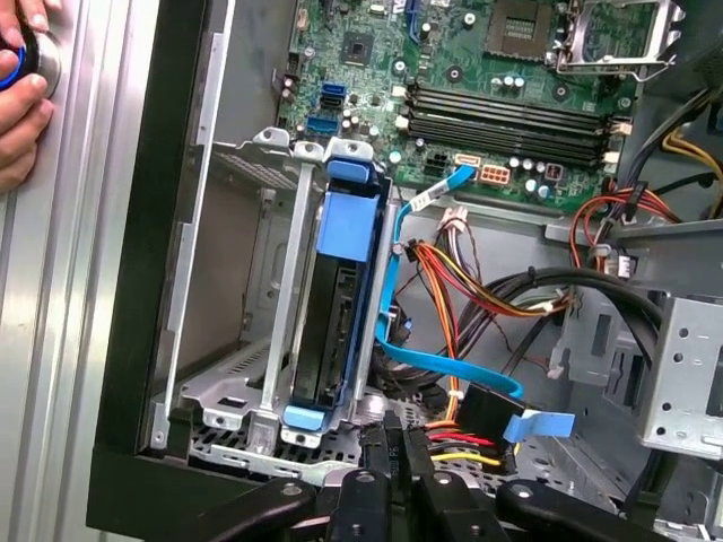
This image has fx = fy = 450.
What's the range from the camera to pixel 269,103, in m? Answer: 0.311
Depth to pixel 498,19, please. In m, please. Answer: 0.312
Estimate how far from the lens pixel 313,194 is. In m, please. Answer: 0.195
I want to know how far pixel 618,283 is from the camera. In m, please. Answer: 0.241
Tell me: pixel 197,102 or pixel 34,180, which is nearer the camera? Answer: pixel 197,102
Depth to pixel 371,262, please. In m, please. Answer: 0.198
How far apart are pixel 498,19 and pixel 34,180 in real space, point to point, in m? Answer: 0.382
